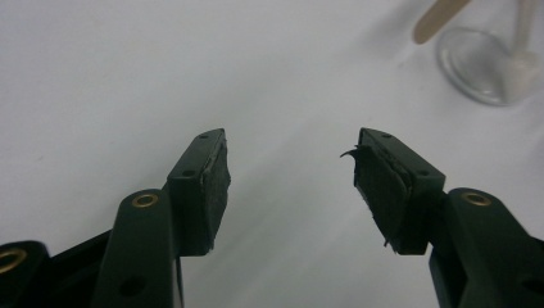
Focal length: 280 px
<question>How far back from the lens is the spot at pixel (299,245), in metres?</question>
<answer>About 0.157 metres</answer>
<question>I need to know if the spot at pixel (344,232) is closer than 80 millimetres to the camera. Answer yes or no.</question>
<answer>No</answer>
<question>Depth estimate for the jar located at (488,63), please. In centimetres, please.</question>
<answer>About 22.4 centimetres</answer>
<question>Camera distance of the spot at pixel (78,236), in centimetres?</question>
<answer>About 14.3 centimetres</answer>
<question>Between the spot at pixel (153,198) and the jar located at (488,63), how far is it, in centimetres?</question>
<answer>About 27.0 centimetres</answer>
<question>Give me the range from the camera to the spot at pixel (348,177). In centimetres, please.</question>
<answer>About 17.6 centimetres</answer>
